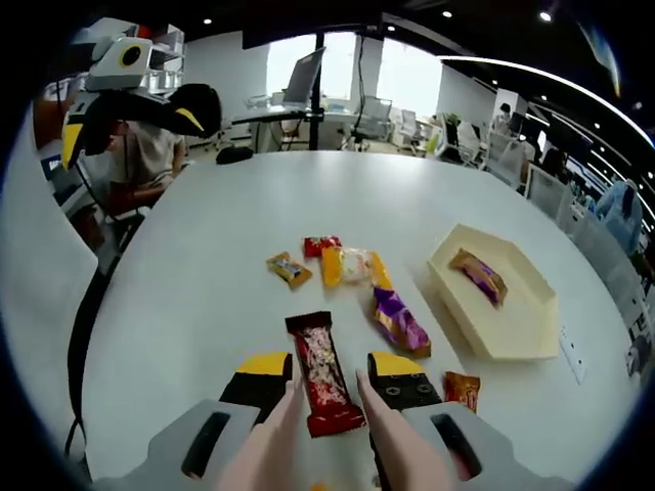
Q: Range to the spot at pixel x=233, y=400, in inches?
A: Around 2.2 in.
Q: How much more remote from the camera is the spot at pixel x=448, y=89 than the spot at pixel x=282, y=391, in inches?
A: Around 118.6 in.
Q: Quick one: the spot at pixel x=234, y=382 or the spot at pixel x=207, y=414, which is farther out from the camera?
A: The spot at pixel x=234, y=382.
